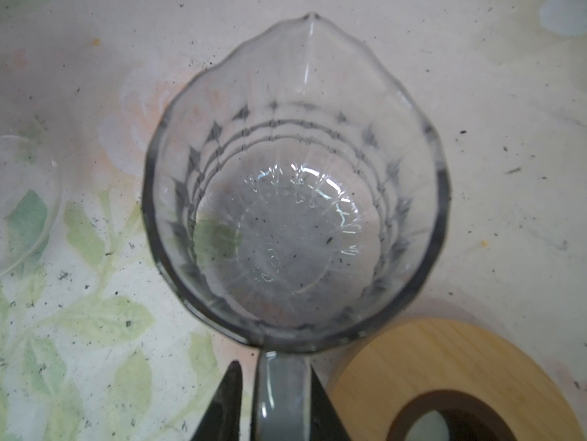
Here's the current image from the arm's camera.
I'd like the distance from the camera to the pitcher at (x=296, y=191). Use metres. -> 0.162
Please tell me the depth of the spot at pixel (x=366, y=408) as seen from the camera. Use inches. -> 4.5
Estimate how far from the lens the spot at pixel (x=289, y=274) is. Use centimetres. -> 15.0
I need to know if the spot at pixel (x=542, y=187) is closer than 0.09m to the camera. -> No.
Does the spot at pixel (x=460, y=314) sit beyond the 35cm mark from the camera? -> No.
